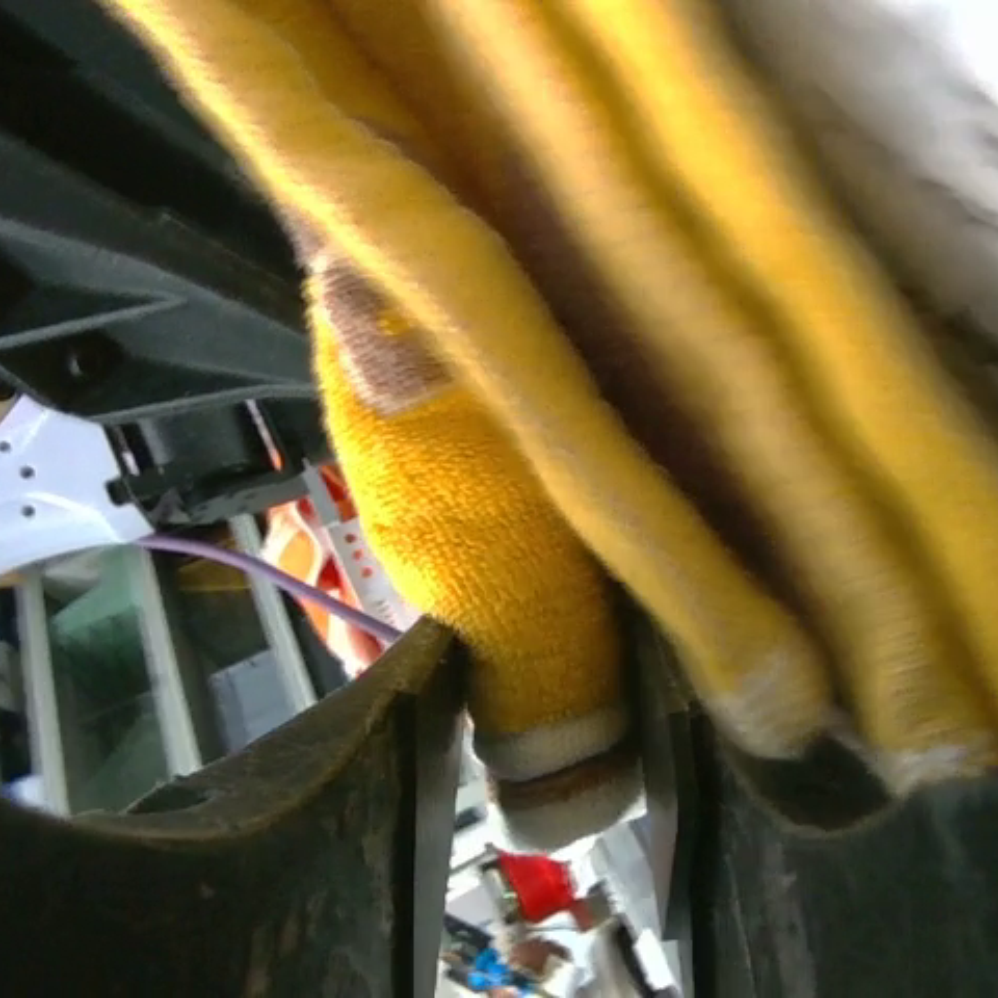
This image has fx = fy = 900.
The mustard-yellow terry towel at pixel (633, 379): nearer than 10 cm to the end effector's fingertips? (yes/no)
yes

